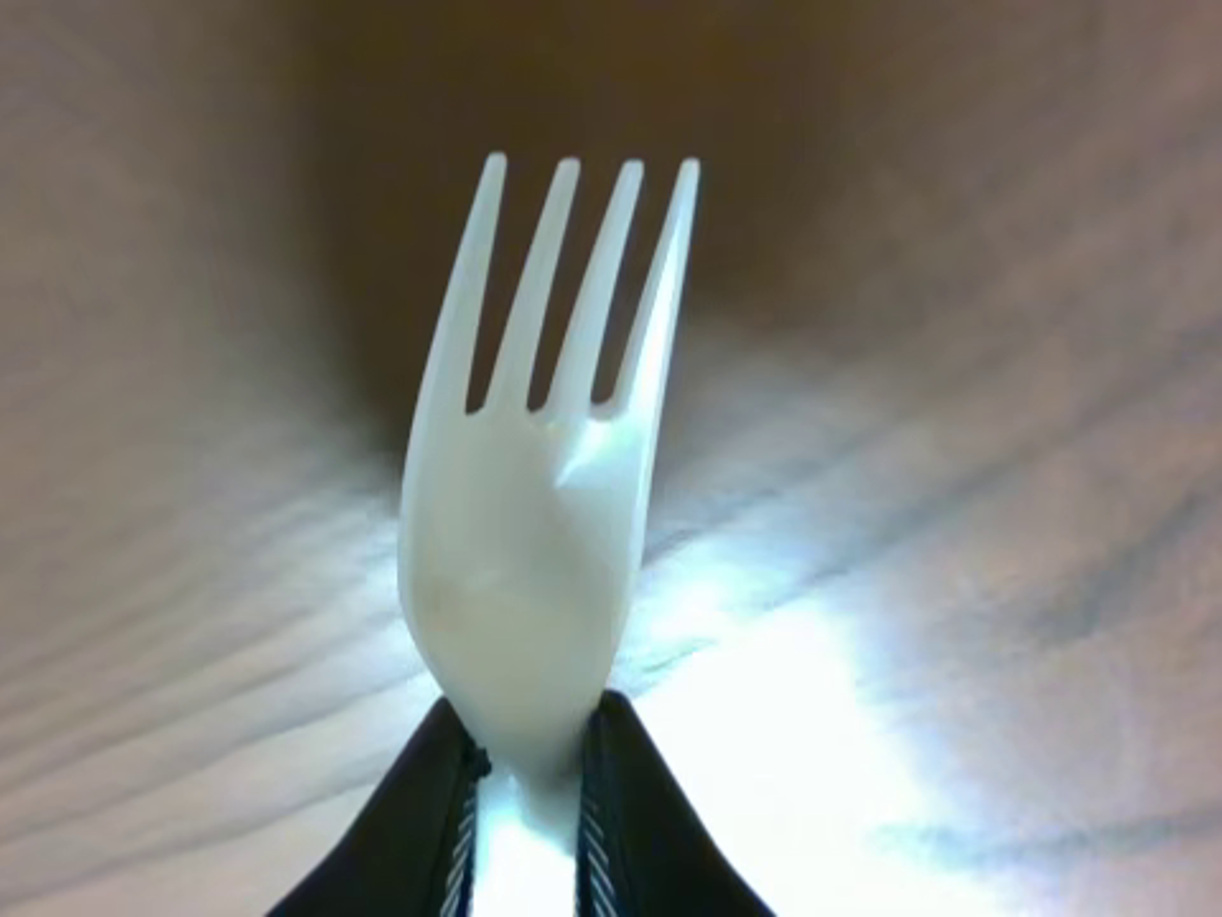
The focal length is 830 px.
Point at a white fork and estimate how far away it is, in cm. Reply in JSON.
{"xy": [525, 482], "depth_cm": 9.8}
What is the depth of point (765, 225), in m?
0.089
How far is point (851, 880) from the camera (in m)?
0.125
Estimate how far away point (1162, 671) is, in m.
0.106
